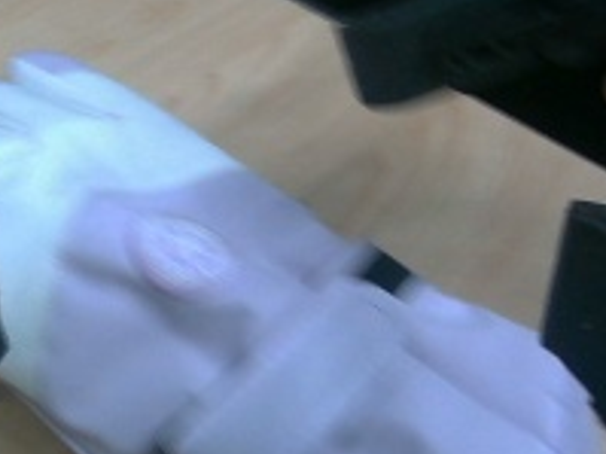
3D distance between pixel (339, 260) and pixel (147, 74) (cm) ... 19.9
depth of pixel (248, 354) (cm) ... 17.0
measured distance pixel (220, 56) to pixel (303, 318) (cm) ... 23.8
closer to viewer pixel (303, 318) vs pixel (220, 56) ... pixel (303, 318)
distance from pixel (181, 95) to pixel (278, 406) (cm) ... 22.0
pixel (278, 406)/pixel (339, 260) farther from lens ... pixel (339, 260)
measured depth of pixel (181, 95) (cm) ... 34.3
